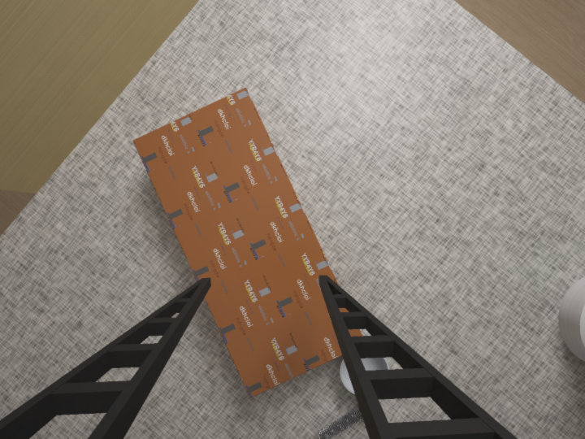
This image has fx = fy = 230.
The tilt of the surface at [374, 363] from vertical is 90°.
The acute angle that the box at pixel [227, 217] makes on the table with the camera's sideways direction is 65°.
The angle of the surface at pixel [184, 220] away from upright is 90°.
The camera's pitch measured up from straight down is 1°.
